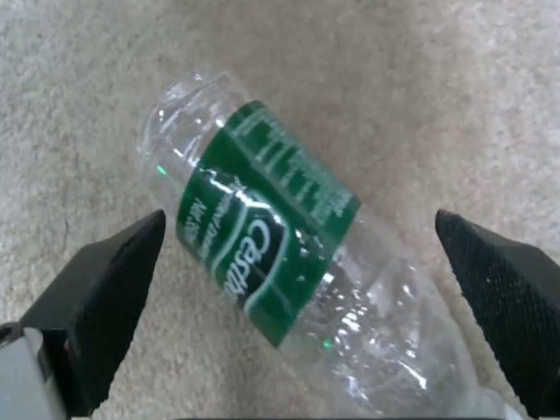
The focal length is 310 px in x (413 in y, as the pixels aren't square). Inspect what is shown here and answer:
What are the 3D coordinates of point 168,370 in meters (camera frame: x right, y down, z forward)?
(-0.058, 0.063, 0.159)

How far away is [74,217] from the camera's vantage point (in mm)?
183

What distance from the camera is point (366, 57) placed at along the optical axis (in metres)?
0.197

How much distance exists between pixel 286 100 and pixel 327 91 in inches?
1.00

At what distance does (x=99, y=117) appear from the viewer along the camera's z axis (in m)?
0.198

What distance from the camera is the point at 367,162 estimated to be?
181 millimetres

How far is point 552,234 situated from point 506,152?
0.039 metres

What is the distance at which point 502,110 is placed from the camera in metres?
0.183

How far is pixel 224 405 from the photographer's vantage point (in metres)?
0.154

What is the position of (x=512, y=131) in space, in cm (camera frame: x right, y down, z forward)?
(13.3, -3.4, 18.0)

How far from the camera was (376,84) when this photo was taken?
0.632 ft

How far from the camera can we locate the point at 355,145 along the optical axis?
0.603ft

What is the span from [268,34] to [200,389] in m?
0.167

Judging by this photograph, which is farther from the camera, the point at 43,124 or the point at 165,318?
the point at 43,124

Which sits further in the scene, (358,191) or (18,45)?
(18,45)

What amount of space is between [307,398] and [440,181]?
11.5cm
